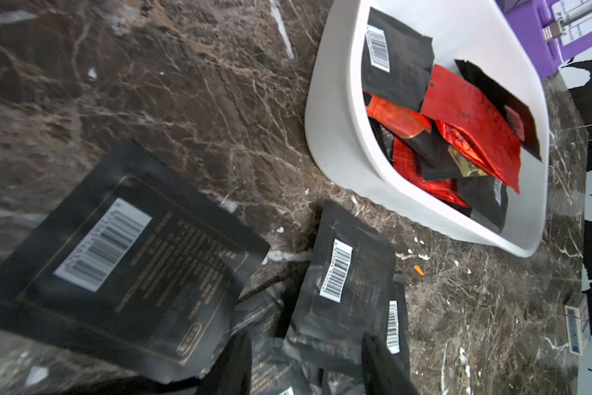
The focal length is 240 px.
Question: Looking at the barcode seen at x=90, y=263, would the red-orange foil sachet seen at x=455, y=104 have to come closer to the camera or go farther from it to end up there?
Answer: closer

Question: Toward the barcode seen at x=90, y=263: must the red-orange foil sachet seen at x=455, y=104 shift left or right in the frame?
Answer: left

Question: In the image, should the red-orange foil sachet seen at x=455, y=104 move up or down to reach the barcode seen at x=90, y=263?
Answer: down

